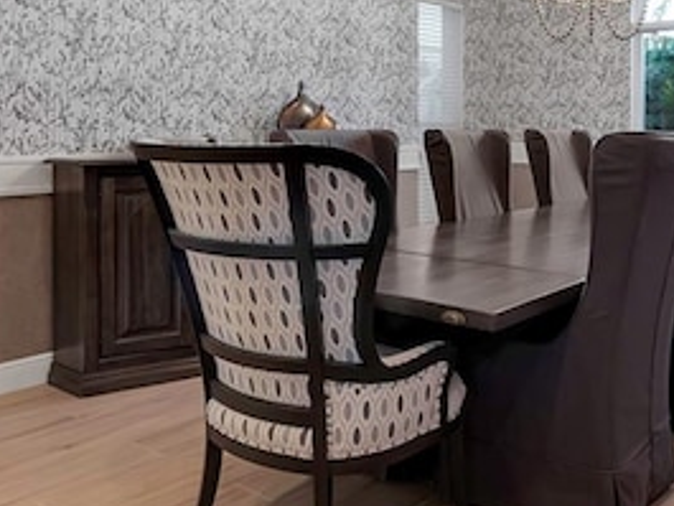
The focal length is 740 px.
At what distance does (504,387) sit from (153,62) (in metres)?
2.51

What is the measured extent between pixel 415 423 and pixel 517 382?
0.34 m

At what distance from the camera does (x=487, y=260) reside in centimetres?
220

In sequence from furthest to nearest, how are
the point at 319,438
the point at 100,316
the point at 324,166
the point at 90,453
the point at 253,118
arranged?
1. the point at 253,118
2. the point at 100,316
3. the point at 90,453
4. the point at 319,438
5. the point at 324,166

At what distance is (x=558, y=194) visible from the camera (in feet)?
12.3

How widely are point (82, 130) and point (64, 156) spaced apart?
147 millimetres

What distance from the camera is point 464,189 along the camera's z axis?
330cm

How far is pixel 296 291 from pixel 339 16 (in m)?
3.28

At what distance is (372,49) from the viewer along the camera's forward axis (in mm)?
4782

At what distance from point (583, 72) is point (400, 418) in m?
4.22

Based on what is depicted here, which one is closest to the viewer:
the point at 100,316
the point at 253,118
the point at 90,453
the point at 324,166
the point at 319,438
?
the point at 324,166

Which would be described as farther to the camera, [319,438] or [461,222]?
[461,222]

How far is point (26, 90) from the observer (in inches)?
132

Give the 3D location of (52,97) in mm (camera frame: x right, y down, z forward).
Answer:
(-1207, -698, 3426)

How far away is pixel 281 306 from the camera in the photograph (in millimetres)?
1702

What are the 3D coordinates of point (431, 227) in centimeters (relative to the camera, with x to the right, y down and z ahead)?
(39, -11, 297)

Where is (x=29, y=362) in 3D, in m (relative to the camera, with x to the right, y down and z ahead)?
(-1.25, 0.43, 3.50)

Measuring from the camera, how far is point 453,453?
6.62ft

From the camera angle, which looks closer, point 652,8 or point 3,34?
point 3,34

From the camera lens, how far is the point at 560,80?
17.7ft

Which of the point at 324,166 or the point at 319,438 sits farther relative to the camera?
the point at 319,438

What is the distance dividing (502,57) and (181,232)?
4469 mm

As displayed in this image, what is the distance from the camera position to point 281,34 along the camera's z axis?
424 centimetres
